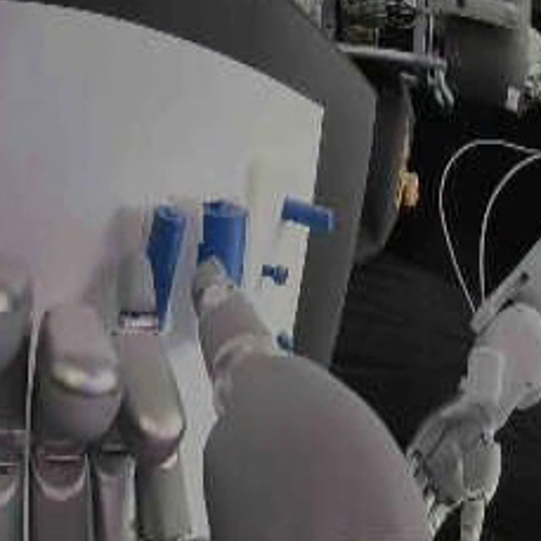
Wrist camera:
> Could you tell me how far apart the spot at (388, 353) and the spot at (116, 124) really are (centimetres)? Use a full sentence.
A straight line from the spot at (388, 353) to the spot at (116, 124) would be 183.1 centimetres long.
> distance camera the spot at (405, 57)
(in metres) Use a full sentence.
The estimated depth of the spot at (405, 57) from the camera is 1.083 metres.
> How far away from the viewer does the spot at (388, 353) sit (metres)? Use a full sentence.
In this image, the depth of the spot at (388, 353) is roughly 1.749 metres.
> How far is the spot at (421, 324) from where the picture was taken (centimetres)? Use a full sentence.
From where the picture was taken, the spot at (421, 324) is about 212.6 centimetres away.
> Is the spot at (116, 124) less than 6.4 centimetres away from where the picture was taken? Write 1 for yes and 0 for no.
0
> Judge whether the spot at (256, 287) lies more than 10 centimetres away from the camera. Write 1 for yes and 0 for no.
1
